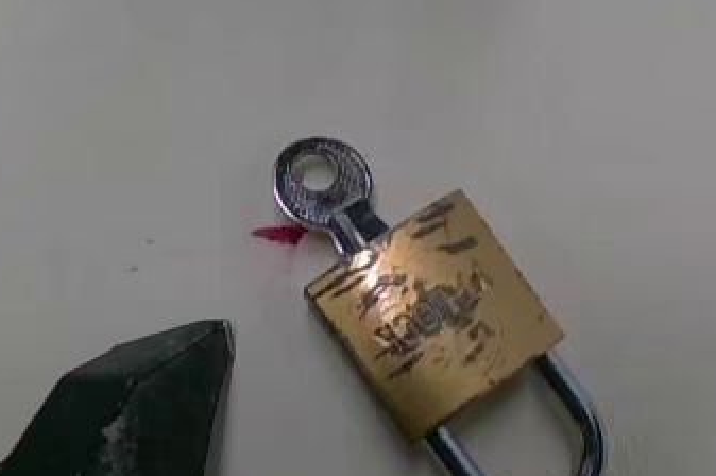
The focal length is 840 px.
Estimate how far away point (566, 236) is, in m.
0.115
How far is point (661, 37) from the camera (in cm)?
12.6
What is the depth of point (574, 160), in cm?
11.8
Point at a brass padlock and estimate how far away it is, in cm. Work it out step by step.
Location: (428, 302)
Edge pixels: (365, 378), (518, 270)
Size in pixels = √((518 - 365)² + (378 - 270)²) = 187 px
True size ≈ 2.2 cm
Distance = focal length · true size / size in pixels = 840 · 2.2 / 187 = 9.9 cm
